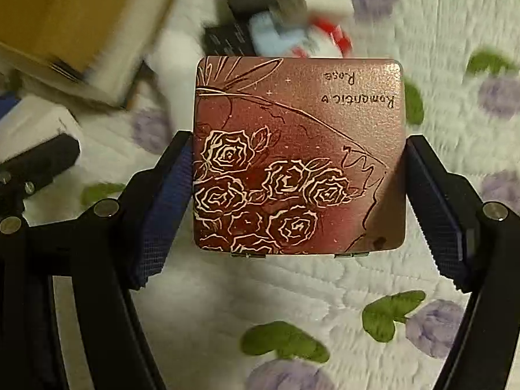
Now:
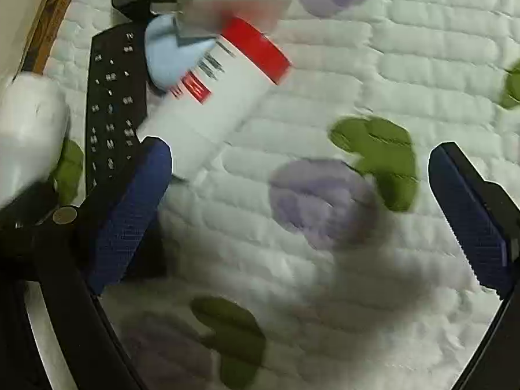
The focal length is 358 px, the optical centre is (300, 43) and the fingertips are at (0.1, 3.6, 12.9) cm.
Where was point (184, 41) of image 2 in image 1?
[283, 35]
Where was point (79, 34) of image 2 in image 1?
[188, 25]
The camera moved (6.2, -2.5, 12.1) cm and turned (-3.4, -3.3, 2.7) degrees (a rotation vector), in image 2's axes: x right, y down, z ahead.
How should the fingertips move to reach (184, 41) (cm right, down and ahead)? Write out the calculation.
Match in image 1: (283, 35)
Lens distortion: small
Without the rotation = (283, 35) rotated by (3.4, 3.3, -2.7) degrees = (303, 14)
Disparity in x = 303 - 184 = 119 px
Pixels from centre = 303 - 300 = 3 px
Depth = (focal length × move right - pixels from centre × move ahead) / disparity = (358 × 6.2 - 3 × 12.1) / 119 = (2219.6 - 36.3) / 119 = 2183.3 / 119 = 18.3 cm
Right of the camera ≈ -6.2 cm
Down from the camera ≈ -0.1 cm
Offset = (right, down, depth) - fingertips = (-6.2, -0.1, 18.3) - (0.1, 3.6, 12.9) = (-6.3, -3.7, 5.4) cm
Is that point where the fingertips would close? no
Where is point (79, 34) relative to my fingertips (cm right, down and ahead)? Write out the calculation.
Match in image 1: (188, 25)
Lens distortion: too large to triangulate
Depth by eye ≈ 21.2 cm
Right of the camera ≈ -15.2 cm
Down from the camera ≈ -0.7 cm
Offset = (right, down, depth) - fingertips = (-15.2, -0.7, 21.2) - (0.1, 3.6, 12.9) = (-15.3, -4.3, 8.3) cm
Is that point where the fingertips would close? no
